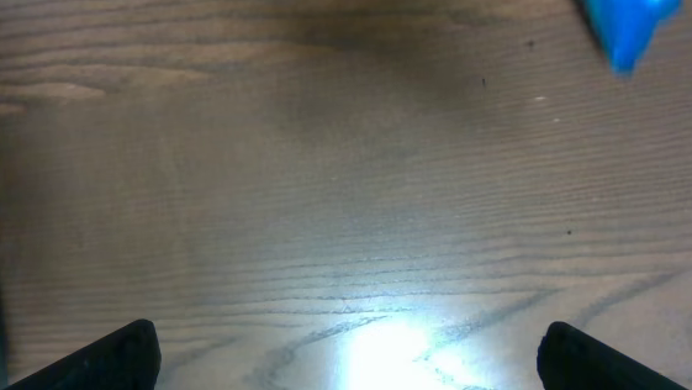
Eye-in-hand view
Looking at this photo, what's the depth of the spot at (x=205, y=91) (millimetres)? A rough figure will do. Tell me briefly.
Depth: 274 mm.
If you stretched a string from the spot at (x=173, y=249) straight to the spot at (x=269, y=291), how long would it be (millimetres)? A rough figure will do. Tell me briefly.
approx 74 mm
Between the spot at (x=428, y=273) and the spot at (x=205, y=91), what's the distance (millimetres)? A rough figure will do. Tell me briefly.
Roughly 196 mm in a straight line.
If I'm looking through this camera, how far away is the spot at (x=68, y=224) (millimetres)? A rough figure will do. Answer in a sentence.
It's 283 mm away.
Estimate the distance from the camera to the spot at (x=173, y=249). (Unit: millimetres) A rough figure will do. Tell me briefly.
Approximately 280 mm.
